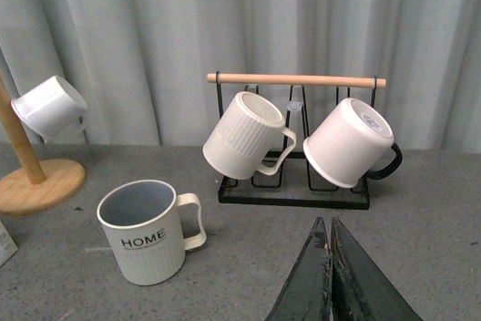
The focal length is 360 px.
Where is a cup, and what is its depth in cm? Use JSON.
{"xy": [153, 222], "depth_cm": 37.0}
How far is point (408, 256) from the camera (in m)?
0.458
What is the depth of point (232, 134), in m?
0.468
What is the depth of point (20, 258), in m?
0.451
